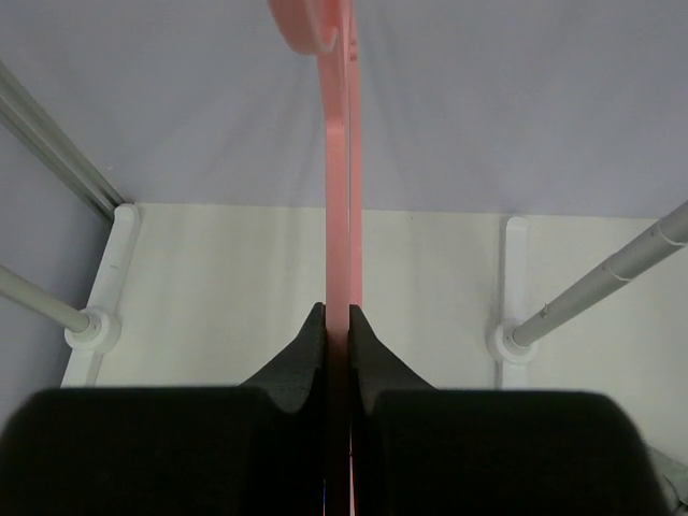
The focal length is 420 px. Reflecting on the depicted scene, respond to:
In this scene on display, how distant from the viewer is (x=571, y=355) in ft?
1.75

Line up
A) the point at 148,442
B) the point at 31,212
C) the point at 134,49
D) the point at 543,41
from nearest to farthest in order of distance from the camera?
1. the point at 148,442
2. the point at 543,41
3. the point at 134,49
4. the point at 31,212

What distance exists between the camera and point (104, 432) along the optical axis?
0.107ft

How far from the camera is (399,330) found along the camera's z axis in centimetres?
54.9

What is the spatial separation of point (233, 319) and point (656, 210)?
24.25 inches

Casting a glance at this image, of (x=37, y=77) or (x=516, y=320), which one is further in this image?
(x=516, y=320)

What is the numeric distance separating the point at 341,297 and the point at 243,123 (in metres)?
0.41

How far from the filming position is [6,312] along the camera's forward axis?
453 mm

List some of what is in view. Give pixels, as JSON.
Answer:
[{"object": "hanger", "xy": [339, 215]}]

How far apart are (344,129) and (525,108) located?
0.37m

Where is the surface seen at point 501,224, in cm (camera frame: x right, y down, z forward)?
(22.8, -5.5, 61.2)

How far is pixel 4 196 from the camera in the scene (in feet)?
1.47

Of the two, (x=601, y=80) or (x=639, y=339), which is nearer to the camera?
(x=601, y=80)

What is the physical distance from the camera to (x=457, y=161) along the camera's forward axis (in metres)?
0.52

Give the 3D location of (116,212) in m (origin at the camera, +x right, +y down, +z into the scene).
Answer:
(-0.331, -0.072, 0.602)

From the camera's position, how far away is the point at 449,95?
16.61 inches

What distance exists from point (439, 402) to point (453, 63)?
0.41 meters

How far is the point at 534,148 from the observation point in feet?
1.60
